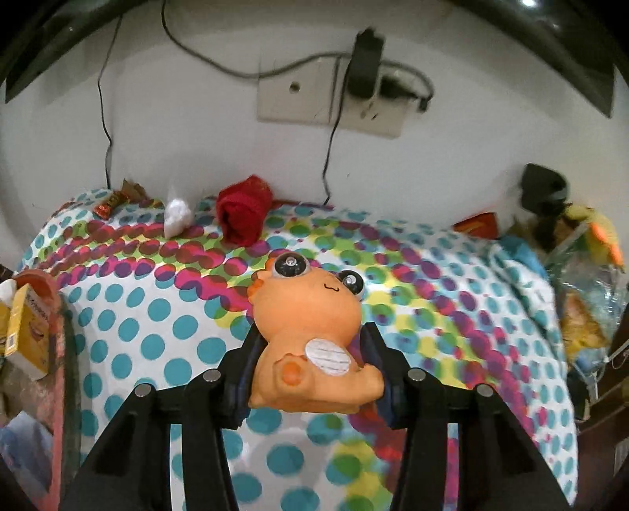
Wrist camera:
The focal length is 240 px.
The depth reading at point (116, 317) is 175 millimeters.
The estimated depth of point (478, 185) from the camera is 281 millimeters.
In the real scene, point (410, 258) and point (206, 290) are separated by 230 millimeters, point to point.
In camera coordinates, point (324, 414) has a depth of 149 millimeters.
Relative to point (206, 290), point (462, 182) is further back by 68 millimeters.
